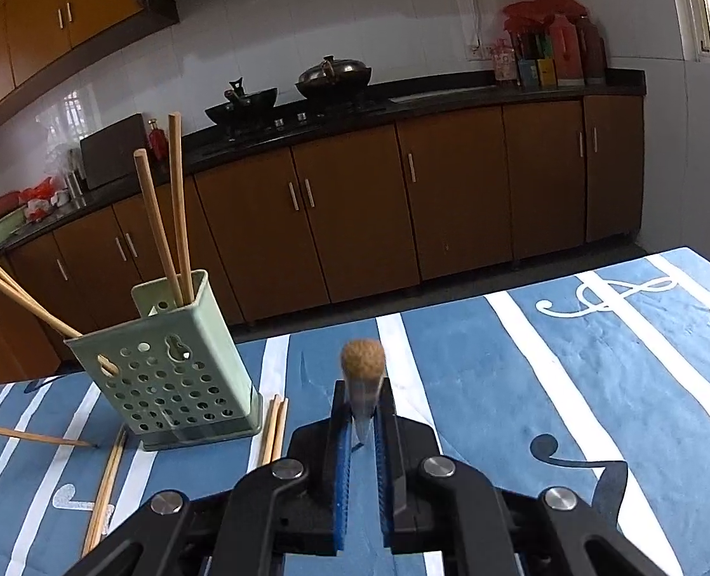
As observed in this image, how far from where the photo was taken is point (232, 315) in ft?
5.208

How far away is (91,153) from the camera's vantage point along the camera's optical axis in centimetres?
162.3

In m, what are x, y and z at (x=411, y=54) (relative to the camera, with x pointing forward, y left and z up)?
(1.625, -0.263, 1.117)

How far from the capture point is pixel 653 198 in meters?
1.368

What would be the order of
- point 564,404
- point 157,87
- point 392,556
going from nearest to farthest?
point 392,556, point 564,404, point 157,87

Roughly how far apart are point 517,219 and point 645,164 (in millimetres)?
735

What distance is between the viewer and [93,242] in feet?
4.445

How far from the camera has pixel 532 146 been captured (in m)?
1.322

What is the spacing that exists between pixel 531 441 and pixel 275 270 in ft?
4.384

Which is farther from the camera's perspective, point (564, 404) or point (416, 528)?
point (564, 404)

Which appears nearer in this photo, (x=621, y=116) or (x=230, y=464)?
(x=230, y=464)

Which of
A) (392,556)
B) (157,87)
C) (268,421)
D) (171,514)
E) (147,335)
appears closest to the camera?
(171,514)

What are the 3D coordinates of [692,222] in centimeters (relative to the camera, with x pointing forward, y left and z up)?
(114.6, -138.0, 27.7)

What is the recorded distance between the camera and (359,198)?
1.388 metres

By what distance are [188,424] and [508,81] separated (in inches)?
75.43

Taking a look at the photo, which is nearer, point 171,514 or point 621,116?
point 171,514

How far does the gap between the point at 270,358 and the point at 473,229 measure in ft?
4.071

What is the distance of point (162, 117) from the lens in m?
1.659

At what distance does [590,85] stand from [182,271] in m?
1.802

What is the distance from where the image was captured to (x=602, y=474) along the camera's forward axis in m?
0.212

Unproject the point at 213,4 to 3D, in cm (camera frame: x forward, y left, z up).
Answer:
(142.4, 68.6, 135.8)

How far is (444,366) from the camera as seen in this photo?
13.86 inches

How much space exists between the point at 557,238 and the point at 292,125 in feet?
3.885
